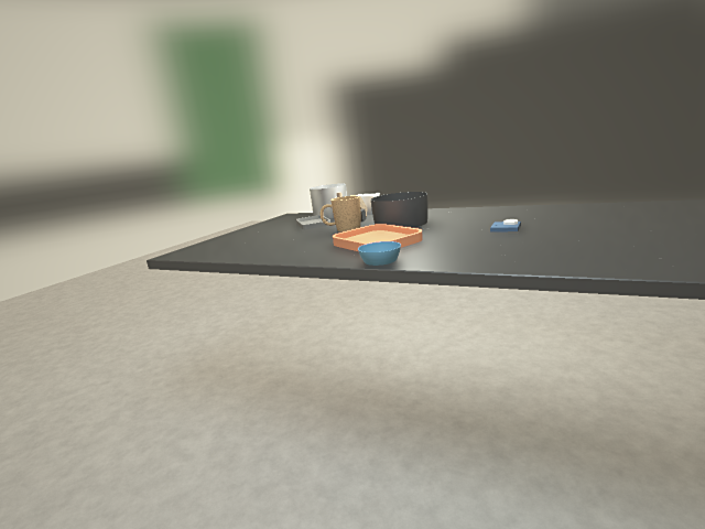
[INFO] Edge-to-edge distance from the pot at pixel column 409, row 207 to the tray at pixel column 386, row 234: 1.1 inches
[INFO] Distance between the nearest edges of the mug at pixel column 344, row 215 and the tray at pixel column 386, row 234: 3.2 inches
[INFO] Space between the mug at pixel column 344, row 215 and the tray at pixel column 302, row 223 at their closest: 3.4 inches
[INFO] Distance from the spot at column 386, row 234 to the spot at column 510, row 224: 13.6 inches
